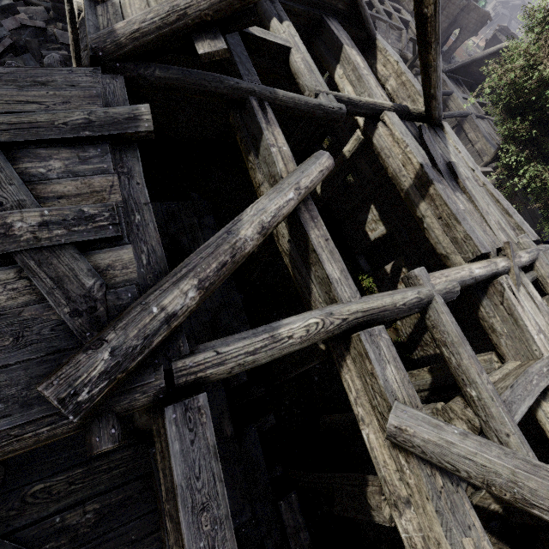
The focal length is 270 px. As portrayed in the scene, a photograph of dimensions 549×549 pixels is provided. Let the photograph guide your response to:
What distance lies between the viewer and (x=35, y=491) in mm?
4043

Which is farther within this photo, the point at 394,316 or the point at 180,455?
the point at 394,316

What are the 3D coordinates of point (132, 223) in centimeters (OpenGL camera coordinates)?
(-163, 59, -316)

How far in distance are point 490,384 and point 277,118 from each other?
1213cm

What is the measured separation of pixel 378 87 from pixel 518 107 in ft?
33.5

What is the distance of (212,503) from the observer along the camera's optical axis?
2.31 meters

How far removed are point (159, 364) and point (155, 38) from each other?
4.62m

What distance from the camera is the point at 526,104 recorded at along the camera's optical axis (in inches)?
478

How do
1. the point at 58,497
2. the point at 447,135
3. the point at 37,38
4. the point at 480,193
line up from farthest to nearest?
the point at 37,38 > the point at 447,135 > the point at 480,193 > the point at 58,497

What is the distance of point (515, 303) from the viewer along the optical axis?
541 cm

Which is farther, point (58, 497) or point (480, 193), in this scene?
point (480, 193)

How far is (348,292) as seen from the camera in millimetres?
3926

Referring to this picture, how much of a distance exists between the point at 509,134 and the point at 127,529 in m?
18.9

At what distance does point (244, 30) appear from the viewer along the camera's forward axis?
621 cm

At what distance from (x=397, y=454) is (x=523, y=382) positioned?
276 cm

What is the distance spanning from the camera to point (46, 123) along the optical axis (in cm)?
332

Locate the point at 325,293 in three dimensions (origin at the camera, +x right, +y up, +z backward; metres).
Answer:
(0.75, -0.28, -4.05)

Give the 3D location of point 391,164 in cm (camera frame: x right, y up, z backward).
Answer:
(304, 286, -713)

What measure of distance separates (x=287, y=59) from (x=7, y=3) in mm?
11783

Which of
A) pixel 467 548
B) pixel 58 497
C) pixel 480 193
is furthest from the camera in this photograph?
pixel 480 193

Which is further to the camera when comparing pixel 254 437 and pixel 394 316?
pixel 254 437

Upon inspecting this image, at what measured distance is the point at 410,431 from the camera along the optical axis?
2973 millimetres

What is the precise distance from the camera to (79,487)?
166 inches
